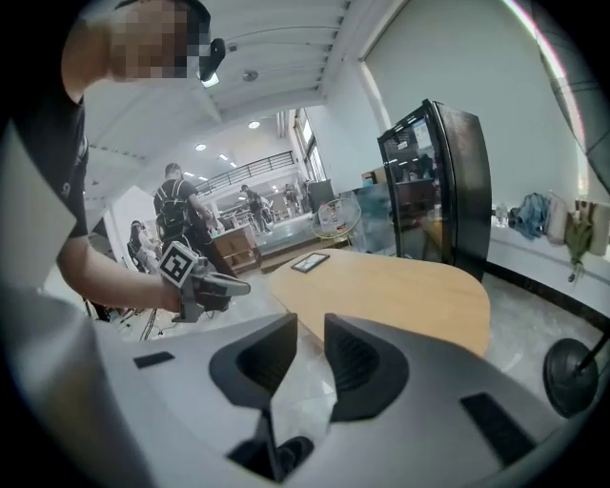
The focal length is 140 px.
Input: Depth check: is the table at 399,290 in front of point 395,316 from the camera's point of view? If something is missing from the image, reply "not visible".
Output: nope
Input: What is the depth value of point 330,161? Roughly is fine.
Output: around 10 ft
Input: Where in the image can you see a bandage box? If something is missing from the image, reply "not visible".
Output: not visible
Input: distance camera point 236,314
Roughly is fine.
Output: around 4 ft
